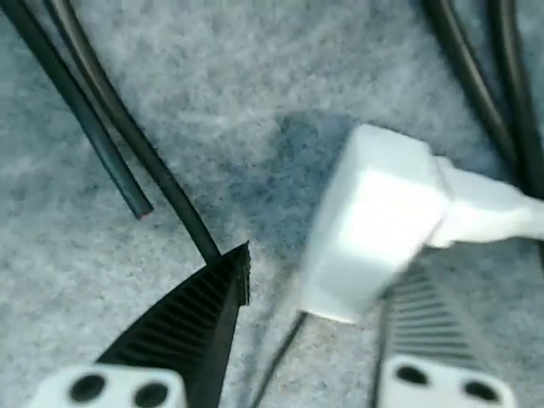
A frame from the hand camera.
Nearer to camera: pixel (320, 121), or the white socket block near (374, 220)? The white socket block near (374, 220).
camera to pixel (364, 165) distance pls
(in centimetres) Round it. Approximately 11 centimetres.
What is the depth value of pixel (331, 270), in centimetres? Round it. Approximately 12 centimetres.
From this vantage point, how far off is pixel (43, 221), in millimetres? Approximately 153 millimetres.
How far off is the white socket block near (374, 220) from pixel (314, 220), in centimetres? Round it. Approximately 4 centimetres.
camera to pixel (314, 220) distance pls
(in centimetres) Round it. Approximately 14 centimetres.
